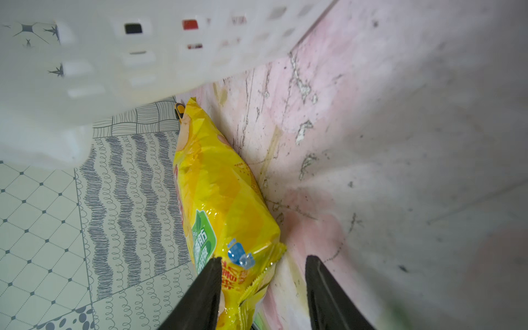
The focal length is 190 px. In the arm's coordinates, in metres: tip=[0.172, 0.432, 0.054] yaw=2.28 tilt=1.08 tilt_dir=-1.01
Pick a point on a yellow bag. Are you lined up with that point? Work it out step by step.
Yellow bag: pixel (231, 229)
Going straight down, the gripper lands at: (320, 239)
Gap right in the image ≈ -0.029 m
Gap up in the image ≈ 0.003 m
Image right, in the arm's axes = (cos(yaw), sin(yaw)) = (cos(2.28), sin(2.28)) = (-0.651, 0.759)
Image up, in the arm's axes = (-sin(yaw), cos(yaw)) = (-0.759, -0.651)
Move = gap right * image right + gap up * image up = -0.029 * (-0.651, 0.759) + 0.003 * (-0.759, -0.651) = (0.017, -0.024) m
New position = tip + move = (0.172, 0.432) + (0.017, -0.024) = (0.189, 0.408) m
Distance to move = sqrt(0.017^2 + (-0.024)^2) = 0.029 m
Lined up (within 0.02 m)? 0.029 >= 0.02, so no
